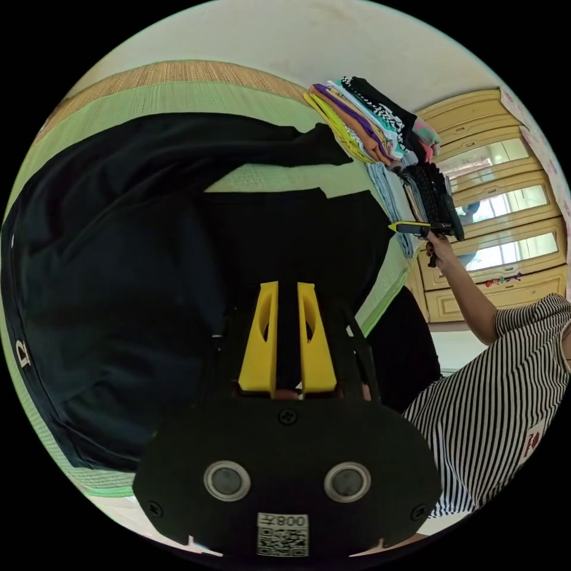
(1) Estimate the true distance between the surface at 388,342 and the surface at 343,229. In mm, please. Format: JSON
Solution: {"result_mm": 370}
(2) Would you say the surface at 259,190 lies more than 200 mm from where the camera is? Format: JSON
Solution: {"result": true}
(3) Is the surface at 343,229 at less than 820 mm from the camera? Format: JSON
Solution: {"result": true}
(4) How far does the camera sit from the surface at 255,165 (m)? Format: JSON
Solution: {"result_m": 0.287}
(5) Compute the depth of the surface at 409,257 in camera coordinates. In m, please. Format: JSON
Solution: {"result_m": 0.648}
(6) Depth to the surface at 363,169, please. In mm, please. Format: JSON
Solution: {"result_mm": 605}
